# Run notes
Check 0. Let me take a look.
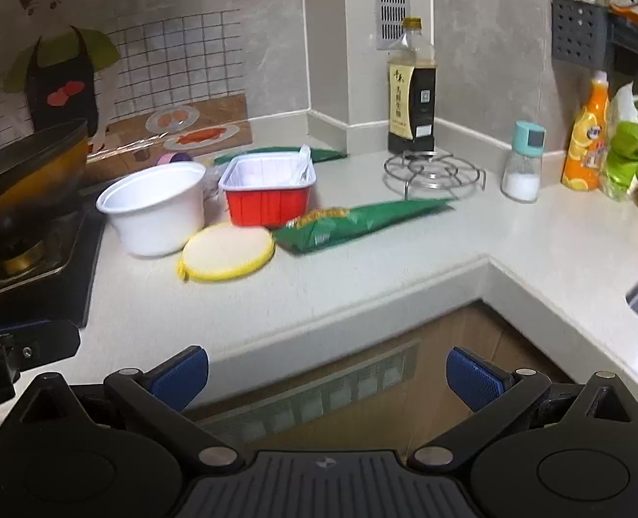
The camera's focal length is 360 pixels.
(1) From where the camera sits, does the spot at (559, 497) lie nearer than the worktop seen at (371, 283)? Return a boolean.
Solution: True
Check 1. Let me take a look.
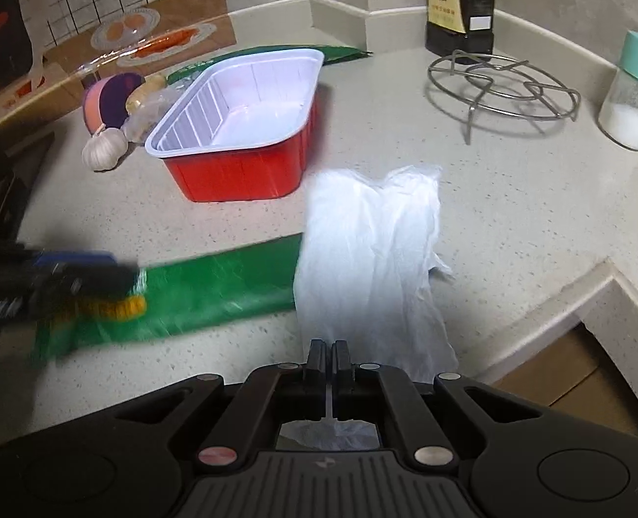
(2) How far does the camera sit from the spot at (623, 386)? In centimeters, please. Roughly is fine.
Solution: Around 20 centimetres.
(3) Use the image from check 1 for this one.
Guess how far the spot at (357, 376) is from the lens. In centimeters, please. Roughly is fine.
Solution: Around 10 centimetres.
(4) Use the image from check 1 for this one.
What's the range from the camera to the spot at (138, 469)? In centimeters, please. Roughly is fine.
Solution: Around 5 centimetres.
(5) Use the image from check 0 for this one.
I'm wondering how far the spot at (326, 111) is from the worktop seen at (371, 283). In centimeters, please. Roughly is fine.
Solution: Around 50 centimetres.
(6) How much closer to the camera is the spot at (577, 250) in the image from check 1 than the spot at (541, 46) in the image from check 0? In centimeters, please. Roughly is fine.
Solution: 22 centimetres.
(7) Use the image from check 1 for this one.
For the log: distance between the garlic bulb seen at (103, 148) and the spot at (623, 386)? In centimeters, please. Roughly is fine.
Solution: Around 50 centimetres.
